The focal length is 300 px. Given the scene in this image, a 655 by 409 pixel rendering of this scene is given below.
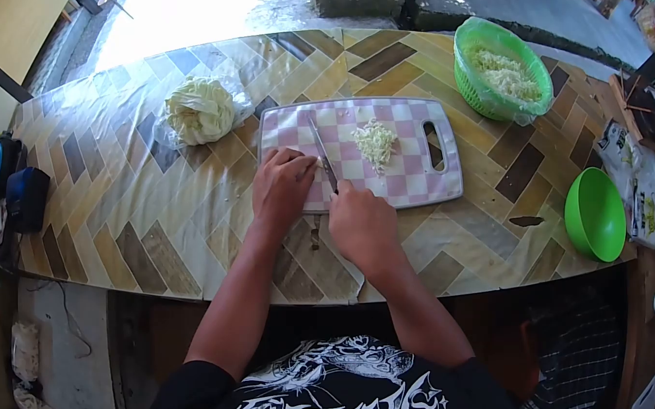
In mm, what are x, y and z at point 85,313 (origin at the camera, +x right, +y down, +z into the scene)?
(-675, 315, 596)

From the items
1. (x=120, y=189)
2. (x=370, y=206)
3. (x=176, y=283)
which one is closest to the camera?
(x=370, y=206)

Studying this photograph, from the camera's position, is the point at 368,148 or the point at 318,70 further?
the point at 318,70

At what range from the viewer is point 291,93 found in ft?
1.879

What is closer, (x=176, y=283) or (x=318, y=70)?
(x=176, y=283)

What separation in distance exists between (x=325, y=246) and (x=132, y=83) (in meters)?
0.639

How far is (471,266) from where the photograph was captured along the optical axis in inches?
18.48

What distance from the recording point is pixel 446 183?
49.7 centimetres

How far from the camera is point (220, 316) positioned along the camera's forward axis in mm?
376

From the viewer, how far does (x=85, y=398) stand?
1.699ft

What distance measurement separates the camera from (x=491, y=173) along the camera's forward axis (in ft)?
1.703

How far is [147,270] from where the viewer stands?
18.15 inches

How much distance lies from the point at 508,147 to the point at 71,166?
3.323 feet

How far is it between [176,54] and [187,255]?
0.515m

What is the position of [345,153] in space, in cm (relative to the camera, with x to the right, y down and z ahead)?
(3.2, -8.9, 52.1)

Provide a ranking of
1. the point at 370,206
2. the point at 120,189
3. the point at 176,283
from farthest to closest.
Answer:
the point at 120,189 → the point at 176,283 → the point at 370,206

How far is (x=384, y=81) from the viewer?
584 mm

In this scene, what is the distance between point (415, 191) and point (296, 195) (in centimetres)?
20.3

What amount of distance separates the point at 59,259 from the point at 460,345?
801 mm

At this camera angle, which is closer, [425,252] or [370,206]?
[370,206]

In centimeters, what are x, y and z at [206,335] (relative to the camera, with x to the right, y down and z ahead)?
(-16.4, 18.2, 36.0)

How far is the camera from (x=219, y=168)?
52.0cm

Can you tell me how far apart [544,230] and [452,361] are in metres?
0.338
